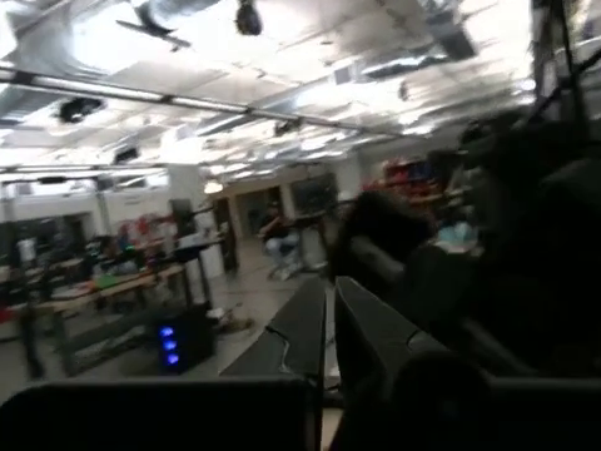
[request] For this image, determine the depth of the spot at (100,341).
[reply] approximately 3.30 metres
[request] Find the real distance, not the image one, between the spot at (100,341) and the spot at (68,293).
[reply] approximately 0.47 metres
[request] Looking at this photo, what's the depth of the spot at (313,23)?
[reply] approximately 4.02 metres
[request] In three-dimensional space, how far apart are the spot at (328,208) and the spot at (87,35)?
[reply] approximately 3.61 metres
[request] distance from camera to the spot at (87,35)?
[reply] approximately 3.14 metres
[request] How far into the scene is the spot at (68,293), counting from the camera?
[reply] approximately 3.22 metres
